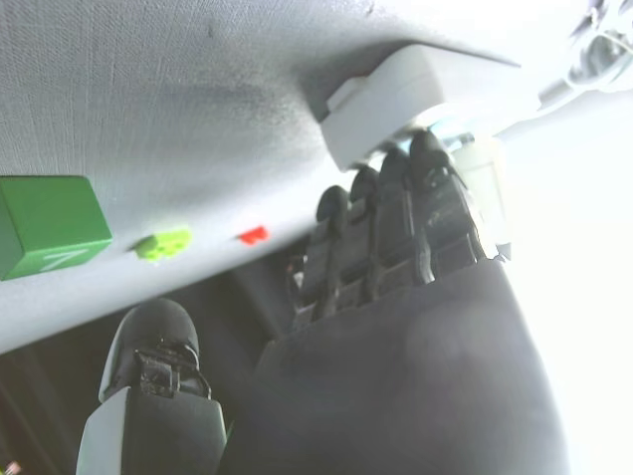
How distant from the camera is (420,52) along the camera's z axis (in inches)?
5.90

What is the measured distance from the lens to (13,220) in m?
0.115

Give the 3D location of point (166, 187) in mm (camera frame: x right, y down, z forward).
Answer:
(-81, -27, 186)

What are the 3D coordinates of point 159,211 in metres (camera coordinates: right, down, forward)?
(-0.101, -0.016, 0.219)

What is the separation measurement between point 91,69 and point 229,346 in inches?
26.29

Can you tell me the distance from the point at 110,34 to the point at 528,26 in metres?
0.216

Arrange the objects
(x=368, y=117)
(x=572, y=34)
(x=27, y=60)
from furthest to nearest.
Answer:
1. (x=572, y=34)
2. (x=368, y=117)
3. (x=27, y=60)

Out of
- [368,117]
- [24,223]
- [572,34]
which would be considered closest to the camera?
[24,223]

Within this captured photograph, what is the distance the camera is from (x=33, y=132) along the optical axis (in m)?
0.105

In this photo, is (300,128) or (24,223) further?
(300,128)

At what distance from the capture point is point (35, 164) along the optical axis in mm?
119

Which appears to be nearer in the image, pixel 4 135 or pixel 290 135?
pixel 4 135

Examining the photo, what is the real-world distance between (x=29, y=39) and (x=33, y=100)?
0.071 feet

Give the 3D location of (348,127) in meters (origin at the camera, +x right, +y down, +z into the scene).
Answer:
(0.017, -0.057, 0.174)

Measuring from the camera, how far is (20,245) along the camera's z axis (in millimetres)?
114

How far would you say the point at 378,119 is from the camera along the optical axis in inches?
6.33

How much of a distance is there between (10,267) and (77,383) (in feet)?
1.864

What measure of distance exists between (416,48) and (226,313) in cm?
65.8

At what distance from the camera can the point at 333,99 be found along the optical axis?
169mm

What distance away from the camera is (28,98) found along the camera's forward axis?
9.1 centimetres

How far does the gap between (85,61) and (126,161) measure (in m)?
0.061

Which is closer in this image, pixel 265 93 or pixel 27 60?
pixel 27 60

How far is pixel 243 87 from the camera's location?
0.131 meters
